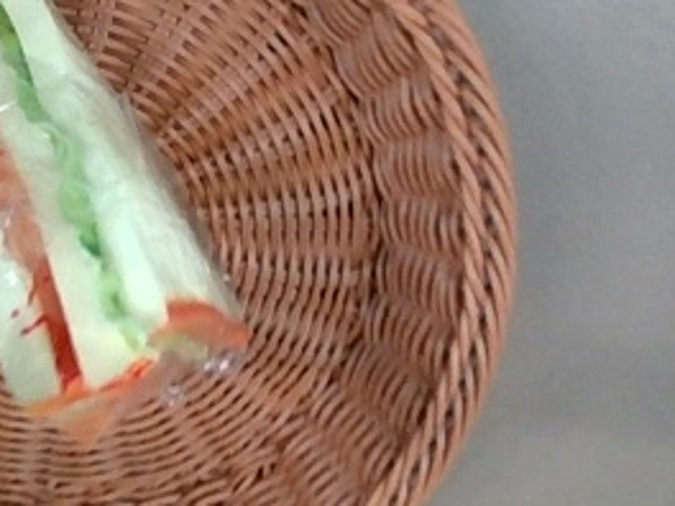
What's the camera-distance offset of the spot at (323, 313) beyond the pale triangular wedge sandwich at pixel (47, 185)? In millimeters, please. My estimate is 103mm.
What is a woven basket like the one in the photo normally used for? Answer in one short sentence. It is normally used for holding or serving things such as food.
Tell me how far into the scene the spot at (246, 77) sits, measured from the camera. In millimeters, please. It's 327mm away.
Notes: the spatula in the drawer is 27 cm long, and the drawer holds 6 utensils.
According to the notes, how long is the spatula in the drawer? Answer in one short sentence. The spatula in the drawer is 27 cm long.
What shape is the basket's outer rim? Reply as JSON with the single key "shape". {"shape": "round"}
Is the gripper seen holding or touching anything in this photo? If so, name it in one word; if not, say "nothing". Nothing
